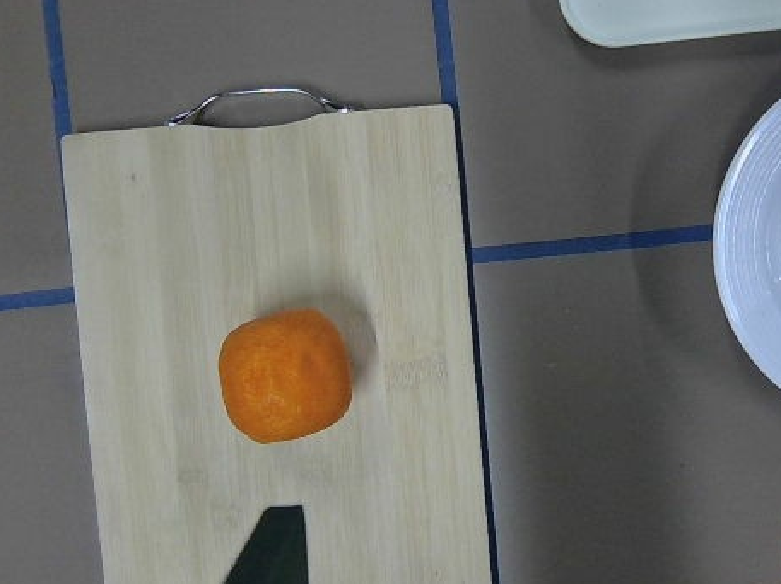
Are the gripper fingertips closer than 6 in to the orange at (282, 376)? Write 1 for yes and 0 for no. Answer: 0
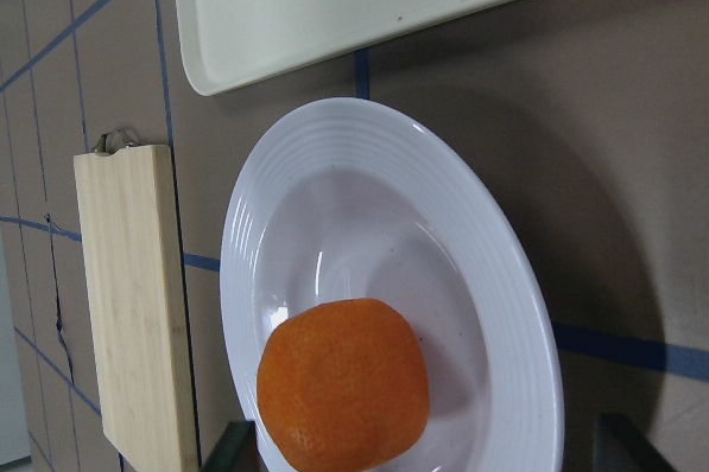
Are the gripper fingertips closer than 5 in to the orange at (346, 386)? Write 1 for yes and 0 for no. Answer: 1
